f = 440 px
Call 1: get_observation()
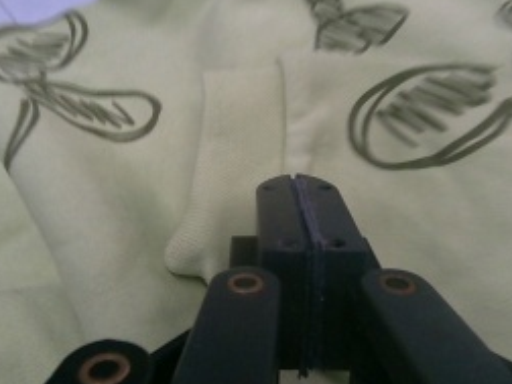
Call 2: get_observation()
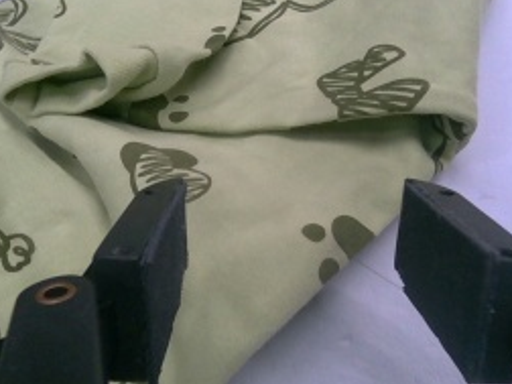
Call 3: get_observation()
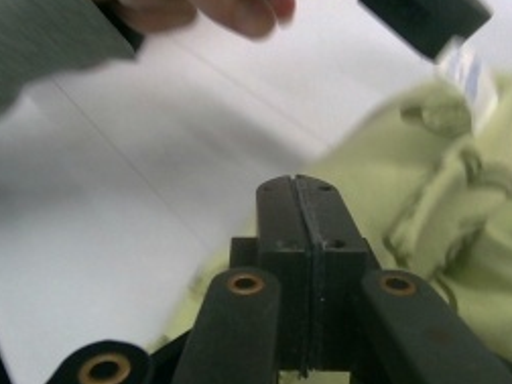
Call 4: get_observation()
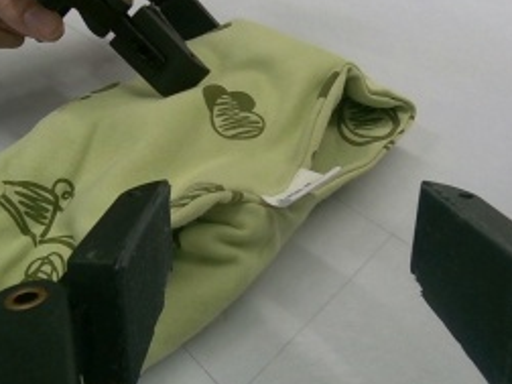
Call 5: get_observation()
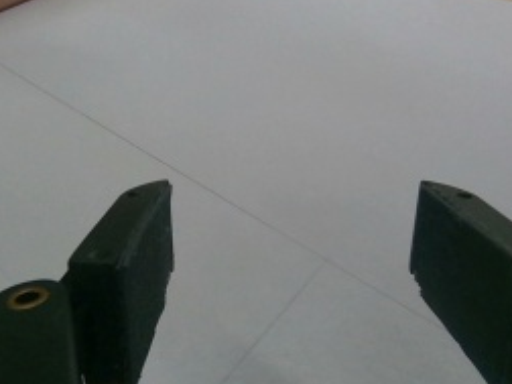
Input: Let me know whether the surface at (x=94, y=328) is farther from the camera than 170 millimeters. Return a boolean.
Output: false
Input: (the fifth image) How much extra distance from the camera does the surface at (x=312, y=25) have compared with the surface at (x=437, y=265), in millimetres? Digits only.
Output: 247
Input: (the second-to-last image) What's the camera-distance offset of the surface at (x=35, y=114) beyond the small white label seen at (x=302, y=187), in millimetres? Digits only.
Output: 100
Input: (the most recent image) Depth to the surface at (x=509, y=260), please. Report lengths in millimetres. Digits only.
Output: 71
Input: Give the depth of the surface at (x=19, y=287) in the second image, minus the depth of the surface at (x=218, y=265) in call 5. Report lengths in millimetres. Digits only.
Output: -54
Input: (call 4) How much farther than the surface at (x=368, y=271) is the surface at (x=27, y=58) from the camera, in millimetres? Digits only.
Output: 125
